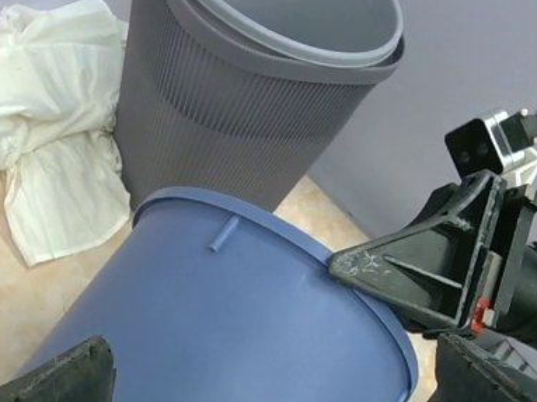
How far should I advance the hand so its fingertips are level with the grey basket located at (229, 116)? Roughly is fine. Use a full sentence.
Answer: Projected onto the approach axis, the distance from the fingertips to the grey basket comes to 35 centimeters.
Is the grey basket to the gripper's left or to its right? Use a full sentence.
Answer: Compared with the jaws, the grey basket is off to the left.
